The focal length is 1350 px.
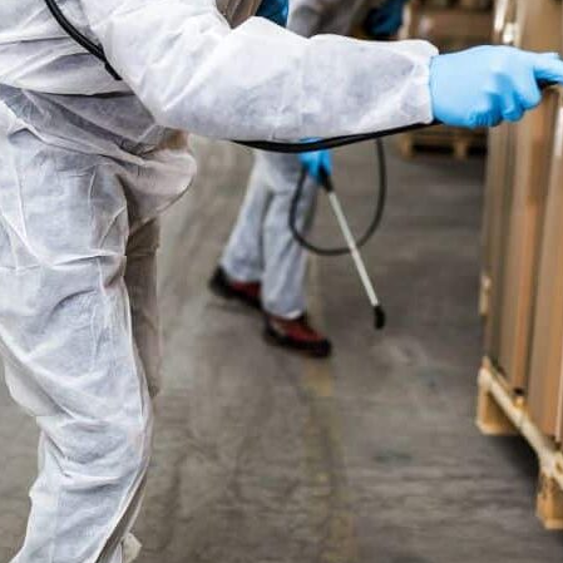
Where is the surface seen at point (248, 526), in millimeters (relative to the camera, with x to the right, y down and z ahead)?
(-86, 641, 3616)

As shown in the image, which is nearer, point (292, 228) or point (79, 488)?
point (79, 488)

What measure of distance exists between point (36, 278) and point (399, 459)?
6.76ft

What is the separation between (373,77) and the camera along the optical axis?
6.37 feet

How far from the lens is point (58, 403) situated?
237 cm

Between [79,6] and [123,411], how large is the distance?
708mm

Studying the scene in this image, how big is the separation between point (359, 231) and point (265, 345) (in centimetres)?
254

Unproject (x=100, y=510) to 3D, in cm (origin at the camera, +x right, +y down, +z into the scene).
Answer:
(-31, 40, 238)

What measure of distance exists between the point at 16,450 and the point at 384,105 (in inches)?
95.7

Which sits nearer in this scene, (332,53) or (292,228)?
(332,53)

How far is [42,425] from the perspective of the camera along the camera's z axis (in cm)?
243

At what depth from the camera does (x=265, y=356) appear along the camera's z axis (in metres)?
5.17

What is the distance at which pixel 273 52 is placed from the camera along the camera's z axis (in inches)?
75.5

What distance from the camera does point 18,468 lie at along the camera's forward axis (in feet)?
12.9

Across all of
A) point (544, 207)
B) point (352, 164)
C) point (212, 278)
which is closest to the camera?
point (544, 207)

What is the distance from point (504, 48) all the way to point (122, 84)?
2.26 ft

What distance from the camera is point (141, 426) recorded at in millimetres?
2392

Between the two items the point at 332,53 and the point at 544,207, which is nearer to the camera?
the point at 332,53

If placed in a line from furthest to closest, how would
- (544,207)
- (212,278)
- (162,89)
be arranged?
(212,278)
(544,207)
(162,89)

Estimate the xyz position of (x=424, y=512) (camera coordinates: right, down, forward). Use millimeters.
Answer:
(391, 629, 3760)

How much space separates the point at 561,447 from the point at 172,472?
113cm

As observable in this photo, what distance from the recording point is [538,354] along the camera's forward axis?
12.2ft

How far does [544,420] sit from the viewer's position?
3.64 m
